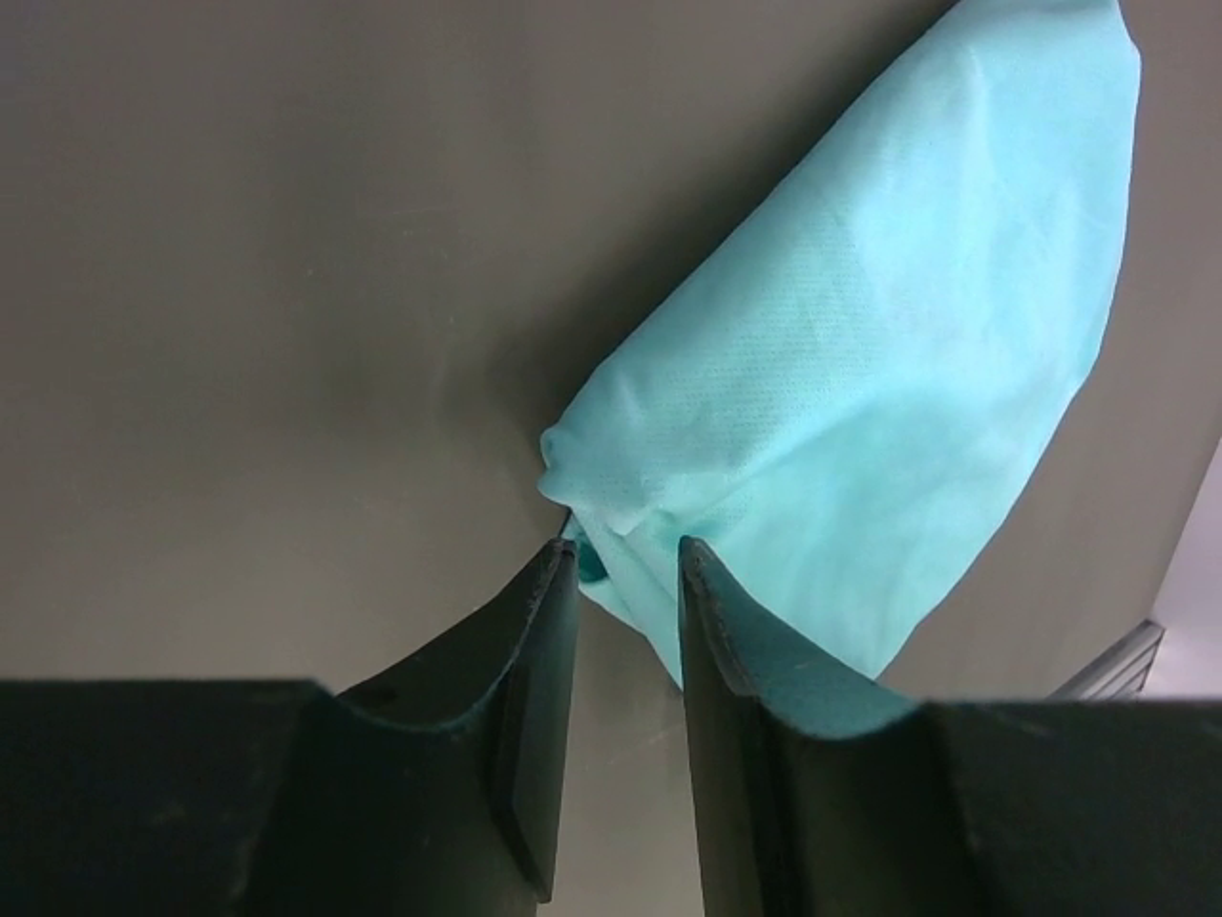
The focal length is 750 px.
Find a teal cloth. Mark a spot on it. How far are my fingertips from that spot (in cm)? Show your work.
Where the fingertips would meet: pixel (625, 556), depth ≈ 14.9 cm
Teal cloth: pixel (837, 405), depth ≈ 18.1 cm
Forward = object depth - fingertip depth = 18.1 - 14.9 = 3.2 cm
Right of the fingertips ≈ 5.2 cm
Down from the fingertips ≈ -3.2 cm
Distance = sqrt(forward^2 + right^2 + down^2) = sqrt(3.2^2 + 5.2^2 + (-3.2)^2) = 6.9 cm
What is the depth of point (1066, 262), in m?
0.25
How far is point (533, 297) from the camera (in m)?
0.18
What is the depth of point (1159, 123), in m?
0.34
